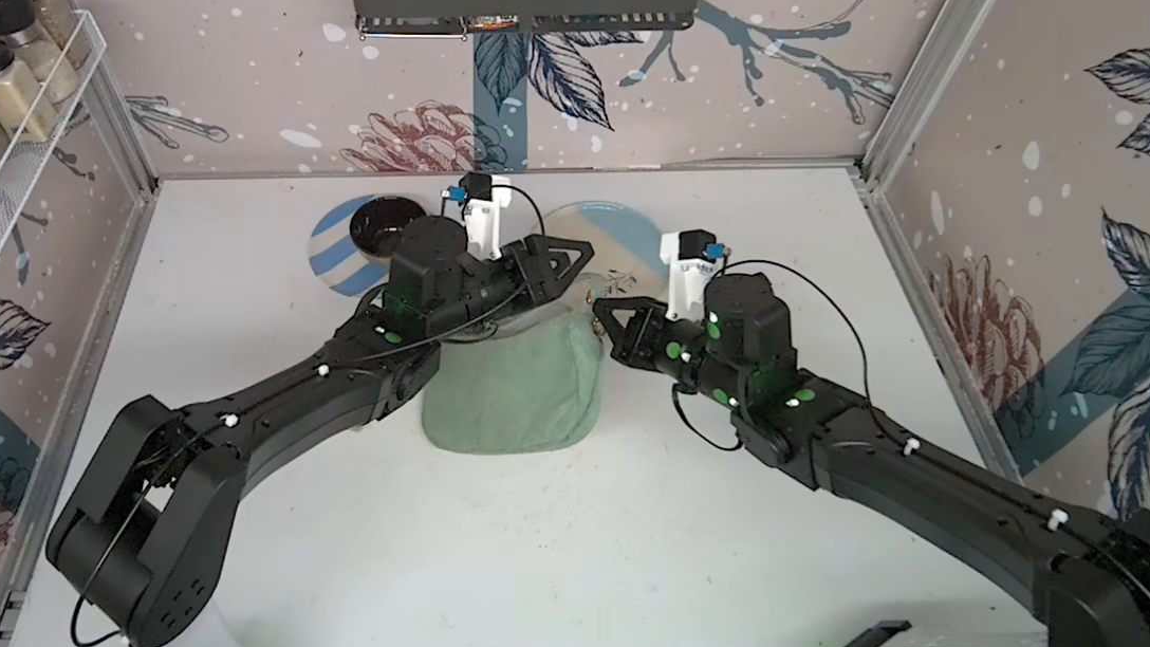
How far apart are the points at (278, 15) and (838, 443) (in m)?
0.88
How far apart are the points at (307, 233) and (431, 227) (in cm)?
53.3
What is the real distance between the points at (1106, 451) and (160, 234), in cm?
123.9
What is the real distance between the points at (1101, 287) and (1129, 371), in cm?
9.2
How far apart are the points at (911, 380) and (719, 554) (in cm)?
39.1
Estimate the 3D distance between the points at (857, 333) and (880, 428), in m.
0.17
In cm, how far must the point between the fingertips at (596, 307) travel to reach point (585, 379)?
8.4
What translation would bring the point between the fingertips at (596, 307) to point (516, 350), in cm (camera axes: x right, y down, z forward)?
-8.5, 5.3, 4.0
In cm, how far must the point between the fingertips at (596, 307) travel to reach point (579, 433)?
13.6
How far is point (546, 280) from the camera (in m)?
0.73
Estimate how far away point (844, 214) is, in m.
1.20
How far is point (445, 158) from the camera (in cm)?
127.0
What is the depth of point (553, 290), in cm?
73.1
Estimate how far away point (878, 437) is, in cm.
57.0
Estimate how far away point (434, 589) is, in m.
0.84
